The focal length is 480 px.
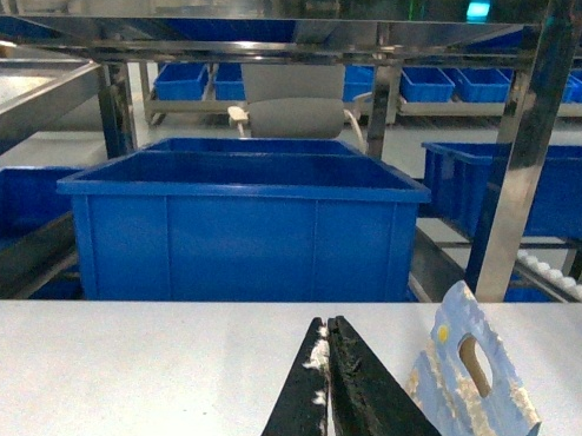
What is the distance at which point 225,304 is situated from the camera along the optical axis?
554mm

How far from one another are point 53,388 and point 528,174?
51.7 cm

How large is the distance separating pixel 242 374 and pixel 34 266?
48.8 cm

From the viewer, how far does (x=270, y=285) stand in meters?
0.628

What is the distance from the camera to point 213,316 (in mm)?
537

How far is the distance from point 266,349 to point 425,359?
0.192m

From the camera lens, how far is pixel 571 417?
1.390ft

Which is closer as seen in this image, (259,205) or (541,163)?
(541,163)

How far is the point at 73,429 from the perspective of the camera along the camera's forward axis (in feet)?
1.300

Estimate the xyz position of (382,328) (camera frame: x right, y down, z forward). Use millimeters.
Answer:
(100, 121, 521)

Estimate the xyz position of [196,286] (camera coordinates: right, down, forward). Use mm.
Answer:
(-125, 91, 625)

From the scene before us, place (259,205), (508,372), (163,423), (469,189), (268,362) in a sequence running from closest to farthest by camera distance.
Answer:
1. (508,372)
2. (163,423)
3. (268,362)
4. (259,205)
5. (469,189)

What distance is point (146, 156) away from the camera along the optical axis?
2.975ft

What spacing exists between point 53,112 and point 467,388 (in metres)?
0.870

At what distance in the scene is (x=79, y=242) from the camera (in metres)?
0.606

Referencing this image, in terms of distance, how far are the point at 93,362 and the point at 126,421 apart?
91 mm

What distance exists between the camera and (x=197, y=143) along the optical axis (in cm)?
120.6

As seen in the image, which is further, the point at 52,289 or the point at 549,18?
the point at 52,289

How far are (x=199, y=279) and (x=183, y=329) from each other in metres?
0.113

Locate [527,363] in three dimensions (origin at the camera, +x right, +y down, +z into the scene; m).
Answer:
(0.242, 0.149, 0.483)

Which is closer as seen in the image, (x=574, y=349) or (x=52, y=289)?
(x=574, y=349)

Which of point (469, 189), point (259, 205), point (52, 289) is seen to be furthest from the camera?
point (469, 189)

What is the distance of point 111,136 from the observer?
3.865 ft
